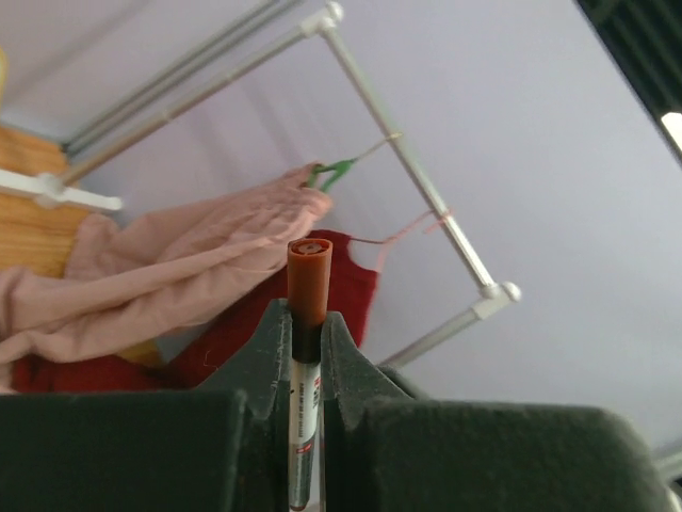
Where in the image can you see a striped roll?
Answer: no striped roll in view
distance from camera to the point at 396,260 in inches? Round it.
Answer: 32
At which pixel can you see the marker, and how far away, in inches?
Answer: 308,281, 5 inches
